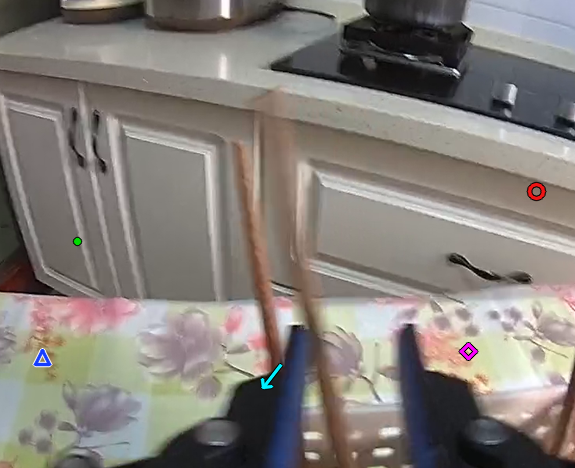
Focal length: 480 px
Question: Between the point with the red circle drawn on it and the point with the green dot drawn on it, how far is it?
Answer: about 98.9 cm

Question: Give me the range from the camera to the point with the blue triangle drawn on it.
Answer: about 36.7 cm

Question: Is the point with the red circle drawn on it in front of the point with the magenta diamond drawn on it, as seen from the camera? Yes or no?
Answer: no

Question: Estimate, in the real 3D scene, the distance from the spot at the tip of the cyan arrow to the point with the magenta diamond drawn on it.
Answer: about 33.8 cm

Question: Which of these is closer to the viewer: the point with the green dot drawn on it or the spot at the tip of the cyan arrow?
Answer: the spot at the tip of the cyan arrow

